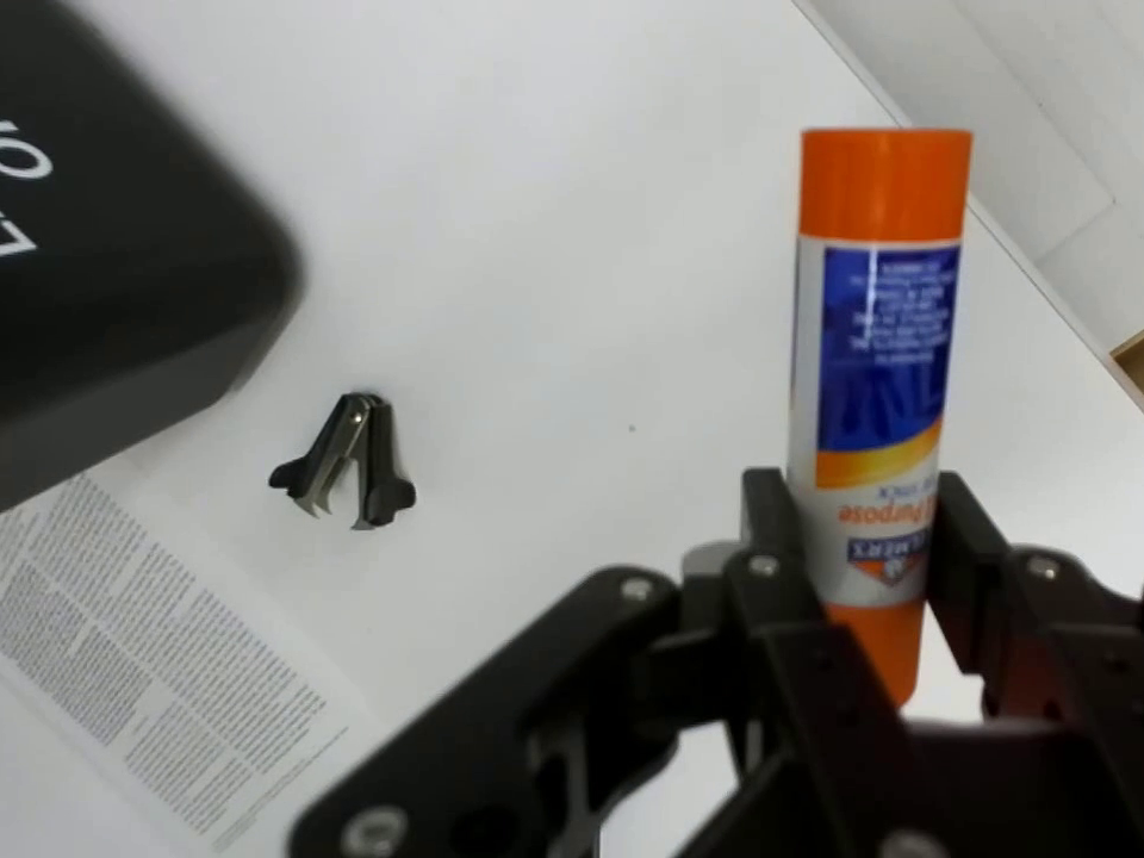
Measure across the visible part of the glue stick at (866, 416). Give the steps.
Real span ≈ 2.6 cm
Endpoints: (788, 412), (943, 421)
Apparent span = sqrt((943 - 788)^2 + (421 - 412)^2) = 155 px
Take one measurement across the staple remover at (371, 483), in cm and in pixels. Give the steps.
Real span ≈ 4.7 cm
Endpoints: (317, 434), (401, 510)
Apparent span = sqrt((401 - 317)^2 + (510 - 434)^2) = 113 px
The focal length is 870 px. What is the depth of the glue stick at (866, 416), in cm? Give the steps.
Depth = focal length * real span / apparent span = 870 * 2.6 / 155 = 14.6 cm
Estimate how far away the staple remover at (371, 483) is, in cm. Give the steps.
Depth = focal length * real span / apparent span = 870 * 4.7 / 113 = 36.2 cm
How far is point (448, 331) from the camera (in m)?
0.349
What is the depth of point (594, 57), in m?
0.292
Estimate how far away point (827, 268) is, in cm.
13.6
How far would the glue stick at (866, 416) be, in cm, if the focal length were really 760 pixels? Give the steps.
Depth = focal length * real span / apparent span = 760 * 2.6 / 155 = 12.7 cm
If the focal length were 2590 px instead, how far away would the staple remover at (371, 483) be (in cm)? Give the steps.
Depth = focal length * real span / apparent span = 2590 * 4.7 / 113 = 107.7 cm
